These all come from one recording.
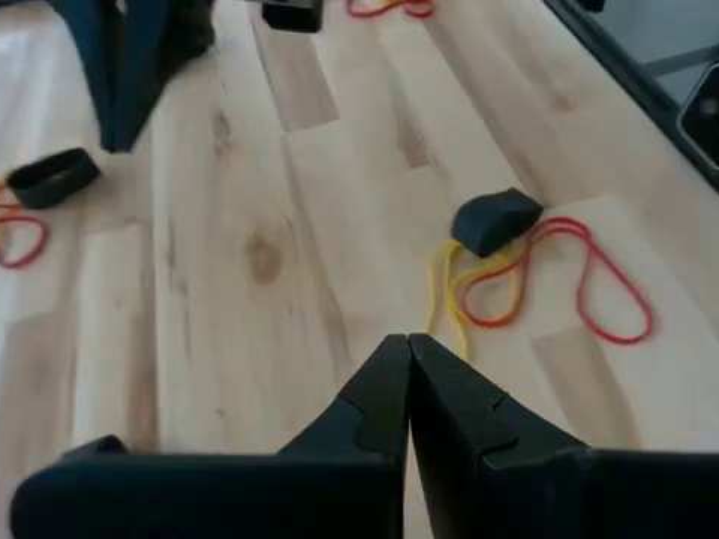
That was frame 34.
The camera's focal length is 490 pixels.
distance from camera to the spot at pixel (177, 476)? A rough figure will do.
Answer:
Approx. 0.03 m.
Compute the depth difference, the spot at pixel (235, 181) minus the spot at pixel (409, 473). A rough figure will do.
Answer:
Approx. 0.11 m.
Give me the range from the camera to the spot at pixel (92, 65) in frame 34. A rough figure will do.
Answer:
Approx. 0.21 m.
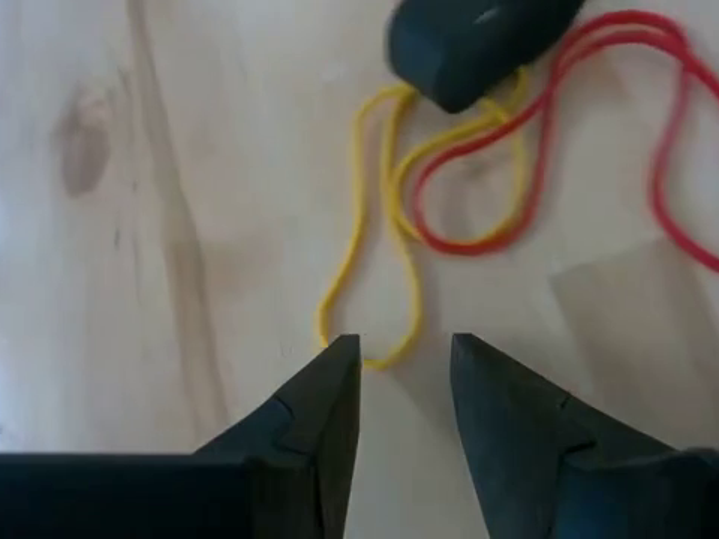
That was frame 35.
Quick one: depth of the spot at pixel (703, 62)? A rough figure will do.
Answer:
Approx. 0.12 m.
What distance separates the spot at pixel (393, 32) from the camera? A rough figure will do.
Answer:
Approx. 0.12 m.
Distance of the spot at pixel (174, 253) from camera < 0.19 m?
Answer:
Yes.
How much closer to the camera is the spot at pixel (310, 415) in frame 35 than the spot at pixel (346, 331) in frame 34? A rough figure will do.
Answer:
0.18 m.
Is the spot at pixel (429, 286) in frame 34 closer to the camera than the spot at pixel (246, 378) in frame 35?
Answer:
No.
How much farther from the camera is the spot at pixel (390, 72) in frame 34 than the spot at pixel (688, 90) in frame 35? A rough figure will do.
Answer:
0.24 m.
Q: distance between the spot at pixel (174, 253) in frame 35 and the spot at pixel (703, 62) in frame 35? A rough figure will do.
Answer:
Approx. 0.15 m.
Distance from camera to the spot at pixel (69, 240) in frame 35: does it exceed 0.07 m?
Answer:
Yes.
